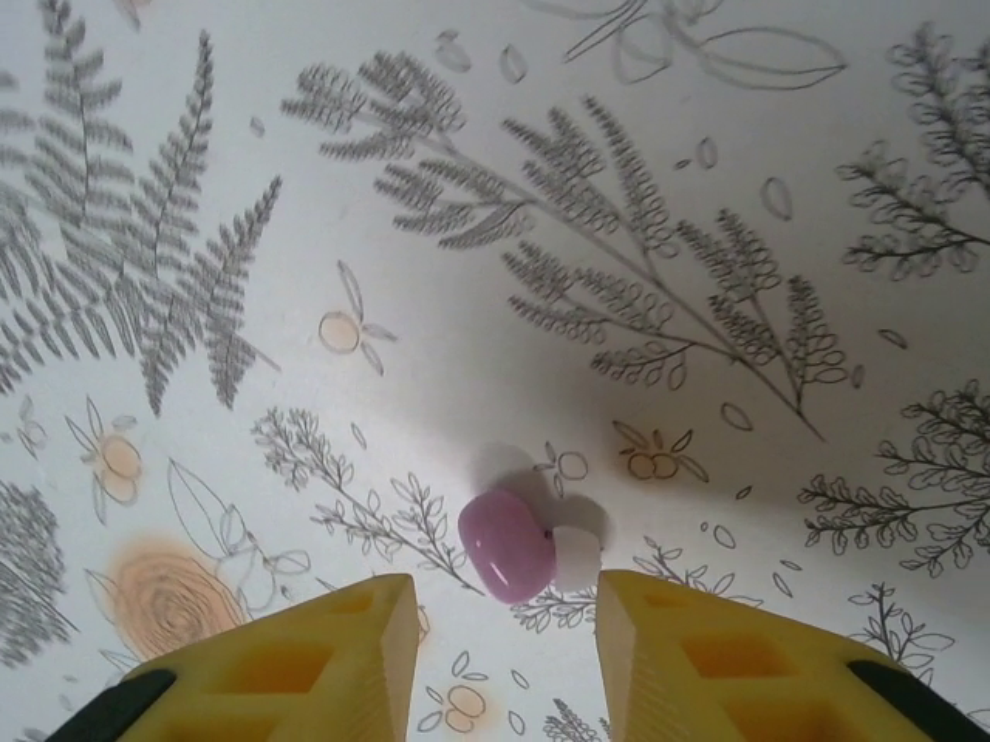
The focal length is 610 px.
Tip to tip, the small pinkish earbud measures about three centimetres.
The small pinkish earbud sits eleven centimetres from the camera.
